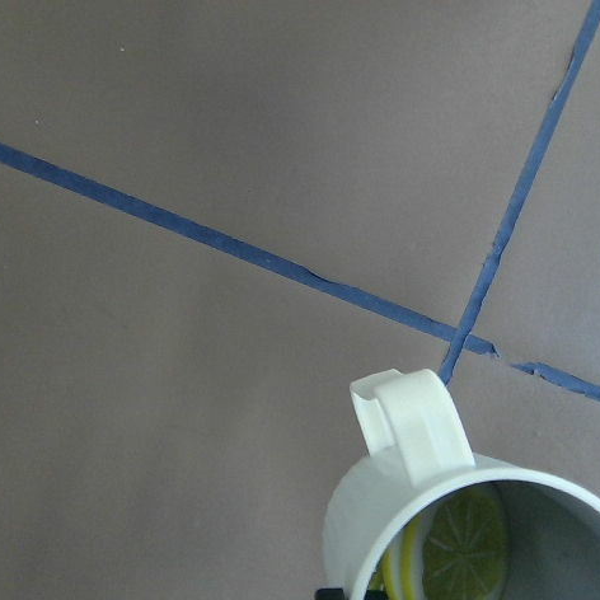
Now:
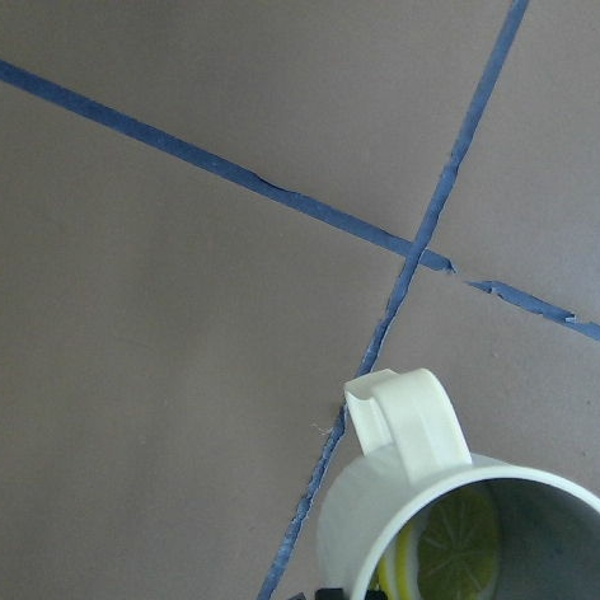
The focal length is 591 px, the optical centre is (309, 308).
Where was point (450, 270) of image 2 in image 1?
[493, 353]
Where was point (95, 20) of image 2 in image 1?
[159, 133]
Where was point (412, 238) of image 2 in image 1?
[456, 324]
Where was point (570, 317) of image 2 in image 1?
out of view
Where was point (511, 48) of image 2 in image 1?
[550, 143]
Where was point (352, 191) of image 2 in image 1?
[398, 281]
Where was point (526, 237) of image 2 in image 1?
[567, 320]
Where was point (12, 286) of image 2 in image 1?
[77, 380]
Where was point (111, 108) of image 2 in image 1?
[172, 213]
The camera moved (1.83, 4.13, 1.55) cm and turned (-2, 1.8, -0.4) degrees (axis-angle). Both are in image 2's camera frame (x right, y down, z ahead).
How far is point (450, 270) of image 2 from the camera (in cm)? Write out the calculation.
Same point in image 1: (493, 353)
Lens distortion: small
Corrected for the turn = (493, 353) rotated by (2, -1.8, 0.4) degrees = (472, 333)
Shift in y = 333 - 270 = 63 px
Pixels from centre = 333 - 308 = 25 px
Depth = (focal length · move down - pixels from centre · move ahead) / shift = (591 · 4.13 - 25 · 1.55) / 63 = (2440.83 - 38.75) / 63 = 2402.08 / 63 = 38.1 cm
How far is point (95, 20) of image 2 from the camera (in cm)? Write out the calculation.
Same point in image 1: (159, 133)
Lens distortion: small
Corrected for the turn = (159, 133) rotated by (2, -1.8, 0.4) degrees = (139, 108)
Shift in y = 108 - 20 = 88 px
Pixels from centre = 108 - 308 = -200 px
Depth = (focal length · move down - pixels from centre · move ahead) / shift = (591 · 4.13 - (-200) · 1.55) / 88 = (2440.83 - (-310)) / 88 = 2750.83 / 88 = 31.3 cm
